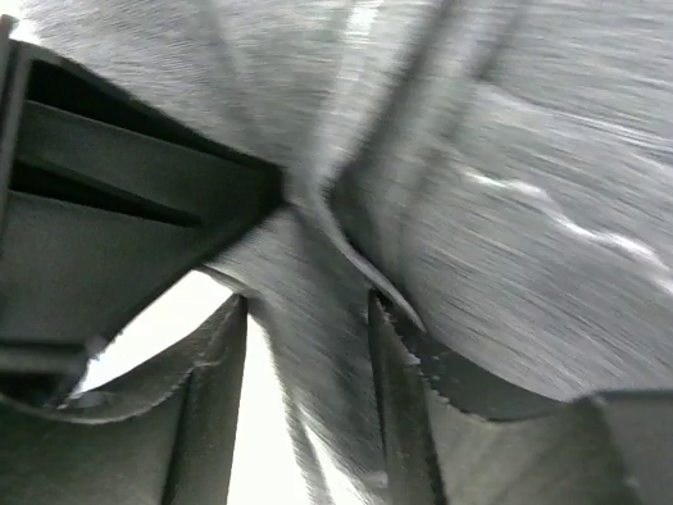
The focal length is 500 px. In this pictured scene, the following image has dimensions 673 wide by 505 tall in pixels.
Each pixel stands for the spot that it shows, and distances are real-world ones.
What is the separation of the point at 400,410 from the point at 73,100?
100mm

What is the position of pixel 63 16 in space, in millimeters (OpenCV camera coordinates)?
(-124, -108, 217)

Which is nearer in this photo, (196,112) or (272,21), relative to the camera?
(272,21)

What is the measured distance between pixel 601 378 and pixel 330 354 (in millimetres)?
75

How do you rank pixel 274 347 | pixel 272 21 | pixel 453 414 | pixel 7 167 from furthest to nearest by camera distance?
pixel 274 347 → pixel 272 21 → pixel 7 167 → pixel 453 414

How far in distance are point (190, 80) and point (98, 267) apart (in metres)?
0.087

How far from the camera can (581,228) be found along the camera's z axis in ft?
0.349

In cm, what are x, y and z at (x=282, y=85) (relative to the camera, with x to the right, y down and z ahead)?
(-1.6, -4.9, 14.6)

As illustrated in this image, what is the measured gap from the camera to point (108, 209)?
12.1 centimetres

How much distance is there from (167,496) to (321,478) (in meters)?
0.113

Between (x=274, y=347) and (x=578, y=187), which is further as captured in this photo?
(x=274, y=347)

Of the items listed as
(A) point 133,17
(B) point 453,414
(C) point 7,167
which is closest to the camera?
(B) point 453,414

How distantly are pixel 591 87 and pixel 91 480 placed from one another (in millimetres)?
104

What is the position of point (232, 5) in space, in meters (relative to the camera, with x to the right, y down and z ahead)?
(-0.032, -0.075, 0.148)

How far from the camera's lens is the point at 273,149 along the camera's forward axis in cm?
15.7

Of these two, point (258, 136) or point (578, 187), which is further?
point (258, 136)

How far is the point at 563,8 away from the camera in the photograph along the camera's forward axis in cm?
9.7

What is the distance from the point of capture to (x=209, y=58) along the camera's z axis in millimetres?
163

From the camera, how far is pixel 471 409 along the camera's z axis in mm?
70

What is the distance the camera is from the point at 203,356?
0.097 meters

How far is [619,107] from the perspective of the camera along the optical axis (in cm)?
9.6

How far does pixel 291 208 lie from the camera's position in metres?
0.159

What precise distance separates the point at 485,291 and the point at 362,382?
52 mm
